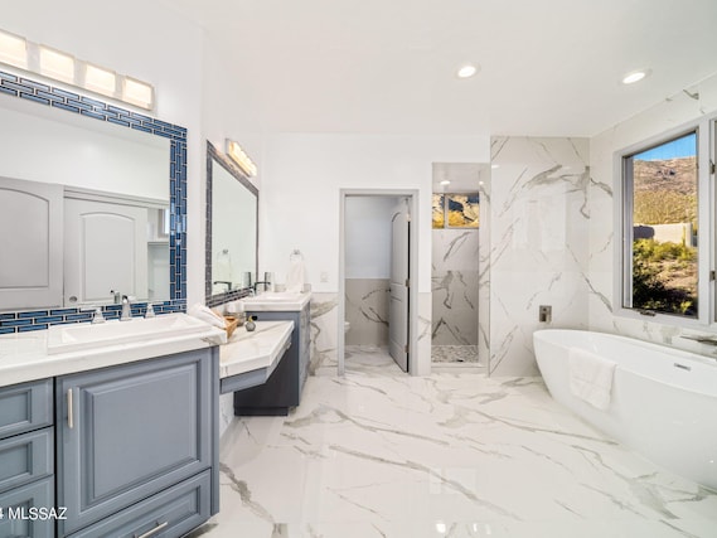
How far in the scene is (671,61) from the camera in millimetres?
2045

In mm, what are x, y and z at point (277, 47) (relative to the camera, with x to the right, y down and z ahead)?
(-516, -1422, 1974)

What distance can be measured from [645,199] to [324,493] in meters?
3.60

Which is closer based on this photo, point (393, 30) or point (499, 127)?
point (393, 30)

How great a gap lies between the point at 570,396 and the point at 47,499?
9.98 ft

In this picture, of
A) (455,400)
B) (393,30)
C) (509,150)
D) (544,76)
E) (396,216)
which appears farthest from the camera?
(396,216)

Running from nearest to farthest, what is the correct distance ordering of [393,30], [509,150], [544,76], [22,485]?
1. [22,485]
2. [393,30]
3. [544,76]
4. [509,150]

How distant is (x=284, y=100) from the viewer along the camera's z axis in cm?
262

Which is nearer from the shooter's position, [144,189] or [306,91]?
[144,189]

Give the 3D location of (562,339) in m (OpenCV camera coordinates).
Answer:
(2.01, 0.69, 3.00)

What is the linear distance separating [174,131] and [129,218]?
56 centimetres

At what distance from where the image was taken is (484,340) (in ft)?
11.2

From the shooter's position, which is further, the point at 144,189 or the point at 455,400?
the point at 455,400

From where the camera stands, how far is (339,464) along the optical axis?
1.86 m

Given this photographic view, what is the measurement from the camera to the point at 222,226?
2271 mm

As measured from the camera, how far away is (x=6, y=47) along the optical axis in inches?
49.7

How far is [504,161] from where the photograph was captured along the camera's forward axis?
131 inches

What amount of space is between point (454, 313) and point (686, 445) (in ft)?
9.47

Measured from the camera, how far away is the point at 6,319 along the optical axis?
4.16 ft

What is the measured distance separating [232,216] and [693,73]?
11.6 feet

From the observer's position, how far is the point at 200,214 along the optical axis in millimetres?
1845

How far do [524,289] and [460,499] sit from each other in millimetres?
2394

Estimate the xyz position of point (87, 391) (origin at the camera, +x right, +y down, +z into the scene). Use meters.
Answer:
(-0.91, 0.41, 1.04)
